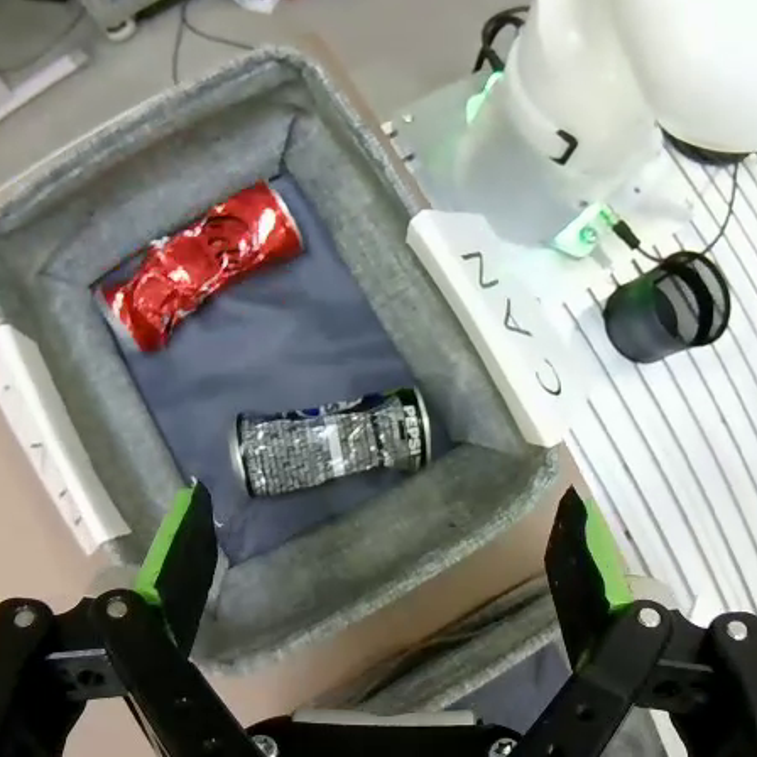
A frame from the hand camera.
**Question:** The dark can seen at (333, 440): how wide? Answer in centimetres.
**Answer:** Looks like 3.9 centimetres.

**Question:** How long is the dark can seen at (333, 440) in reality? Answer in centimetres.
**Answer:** I'd put the dark can seen at (333, 440) at 11.6 centimetres.

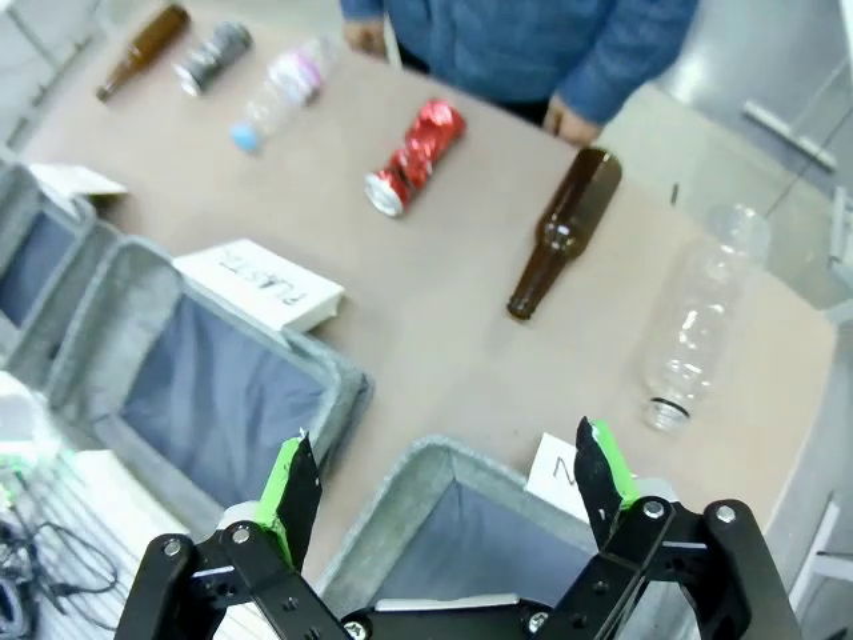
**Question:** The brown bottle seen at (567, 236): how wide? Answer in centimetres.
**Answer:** Looks like 5.0 centimetres.

